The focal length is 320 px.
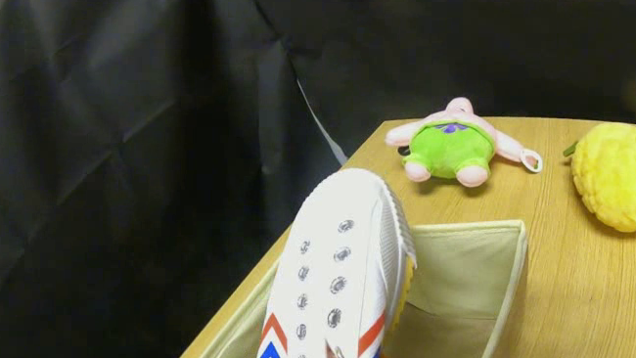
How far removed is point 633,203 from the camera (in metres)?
0.217

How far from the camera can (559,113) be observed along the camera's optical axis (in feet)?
1.921

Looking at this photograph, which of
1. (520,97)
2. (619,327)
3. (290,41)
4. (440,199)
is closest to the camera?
(619,327)

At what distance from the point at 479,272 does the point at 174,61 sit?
920mm

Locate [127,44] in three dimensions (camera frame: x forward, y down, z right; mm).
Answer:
(695, -446, -534)

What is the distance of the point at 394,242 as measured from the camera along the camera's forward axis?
0.464 feet

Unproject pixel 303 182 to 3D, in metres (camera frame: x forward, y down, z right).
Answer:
(1.107, 0.012, -0.050)

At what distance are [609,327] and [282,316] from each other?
32.1 cm

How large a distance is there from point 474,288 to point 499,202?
0.234 meters

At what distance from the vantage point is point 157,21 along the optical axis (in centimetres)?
74.1

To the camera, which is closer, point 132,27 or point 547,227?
point 547,227

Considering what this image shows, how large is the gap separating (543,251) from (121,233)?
0.864 metres

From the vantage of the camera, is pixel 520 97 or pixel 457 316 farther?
pixel 520 97

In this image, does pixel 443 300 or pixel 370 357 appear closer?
pixel 370 357

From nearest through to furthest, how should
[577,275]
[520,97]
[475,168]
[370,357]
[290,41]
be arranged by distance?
[370,357] → [577,275] → [475,168] → [520,97] → [290,41]

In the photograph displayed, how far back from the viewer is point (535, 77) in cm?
57.6

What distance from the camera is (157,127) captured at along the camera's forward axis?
0.771 m

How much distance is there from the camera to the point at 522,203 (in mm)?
391

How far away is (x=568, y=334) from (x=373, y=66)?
2.818ft

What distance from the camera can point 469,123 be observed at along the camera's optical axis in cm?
44.9

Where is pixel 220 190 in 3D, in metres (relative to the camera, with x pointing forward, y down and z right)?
(0.905, 0.030, -0.284)

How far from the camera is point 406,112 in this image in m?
0.900

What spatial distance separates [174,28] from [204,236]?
2.317 ft
